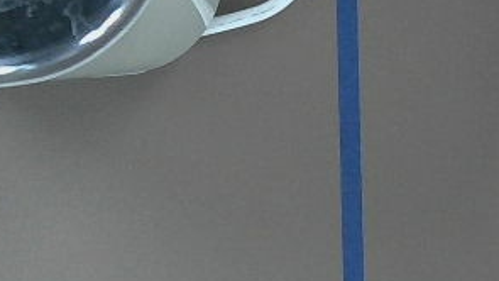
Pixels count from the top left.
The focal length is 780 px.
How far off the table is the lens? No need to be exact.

about 0.37 meters

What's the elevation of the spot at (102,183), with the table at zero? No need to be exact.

about 0.00 meters

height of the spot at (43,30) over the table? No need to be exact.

about 0.18 meters

